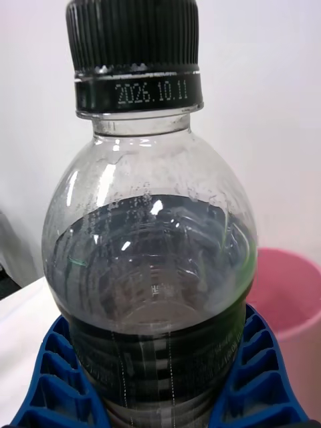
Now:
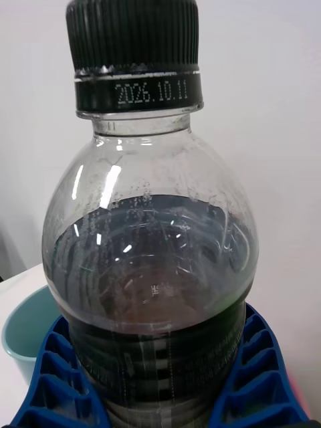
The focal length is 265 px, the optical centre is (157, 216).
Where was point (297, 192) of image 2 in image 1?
[298, 130]
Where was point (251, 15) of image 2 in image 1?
[248, 3]
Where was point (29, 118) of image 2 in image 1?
[59, 122]
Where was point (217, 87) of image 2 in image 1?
[227, 61]
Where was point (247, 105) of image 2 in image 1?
[252, 70]
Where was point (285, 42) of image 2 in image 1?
[276, 17]
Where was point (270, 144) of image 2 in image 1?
[273, 97]
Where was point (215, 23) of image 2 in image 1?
[221, 13]
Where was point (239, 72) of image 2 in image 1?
[243, 47]
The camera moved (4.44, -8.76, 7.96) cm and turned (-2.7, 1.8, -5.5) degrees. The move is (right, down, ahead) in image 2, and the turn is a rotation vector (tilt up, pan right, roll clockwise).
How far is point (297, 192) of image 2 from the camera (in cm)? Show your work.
Same point in image 1: (298, 130)
Lens distortion: small
Without the rotation = (298, 130) rotated by (2.7, -1.8, 5.5) degrees = (298, 131)
Shift in y = 131 − 192 = -61 px
Pixels from centre = 131 − 216 = -85 px
Depth = (focal length × move down − pixels from centre × move ahead) ÷ shift = (265 × (-8.76) − (-85) × 7.96) ÷ (-61) = (-2321.4 − (-676.6)) ÷ (-61) = -1644.8 ÷ (-61) = 27.0 cm
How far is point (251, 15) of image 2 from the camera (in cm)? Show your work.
Same point in image 1: (248, 3)
Lens distortion: too large to triangulate
Depth by eye ≈ 23.9 cm
